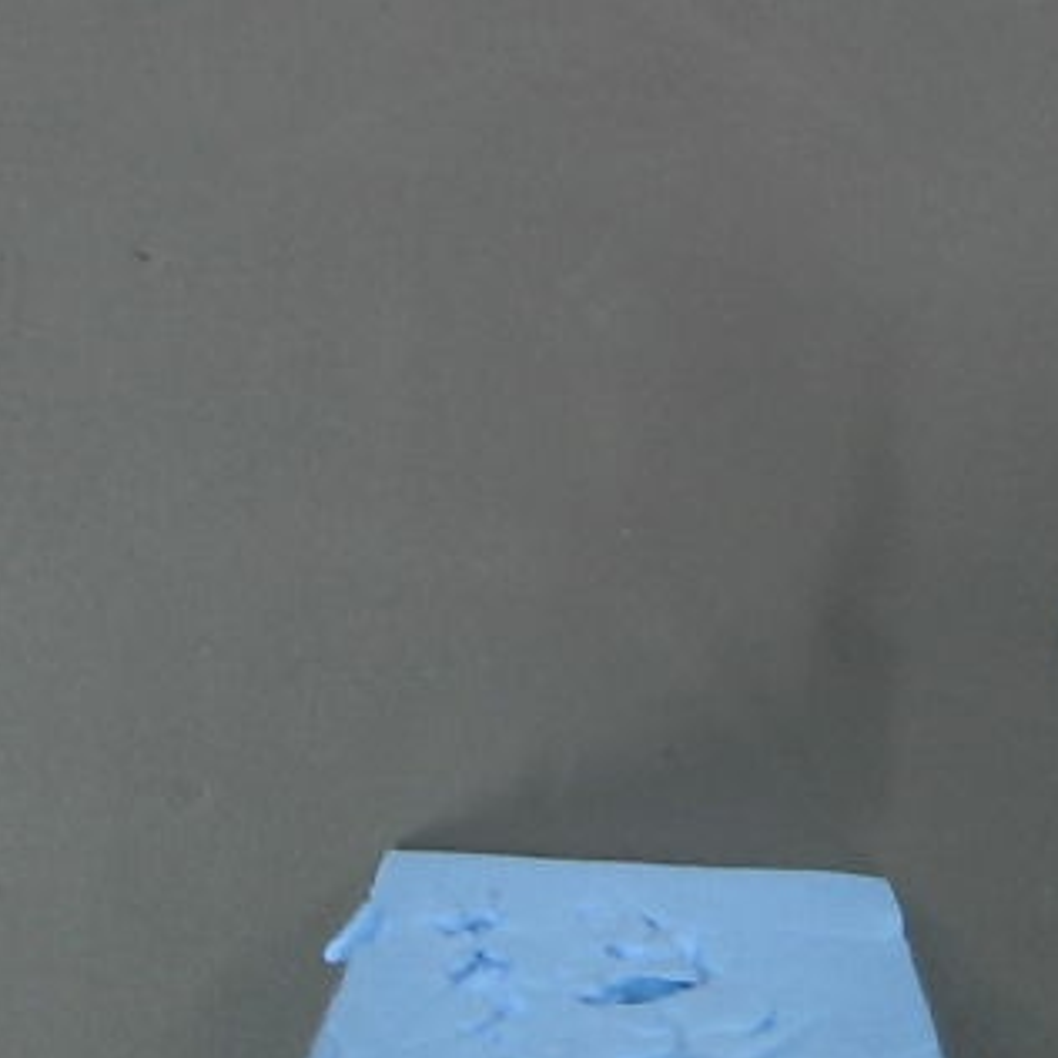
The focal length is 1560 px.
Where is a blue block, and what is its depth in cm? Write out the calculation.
Pixel: (517, 986)
Opposite edges: (343, 984), (919, 984)
Size in pixels = 919 - 343 = 576 px
Actual size ≈ 5.8 cm
Distance = focal length × actual size / size in pixels = 1560 × 5.8 / 576 = 15.7 cm
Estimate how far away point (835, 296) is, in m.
0.186
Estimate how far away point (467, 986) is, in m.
0.154
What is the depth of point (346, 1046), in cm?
14.1
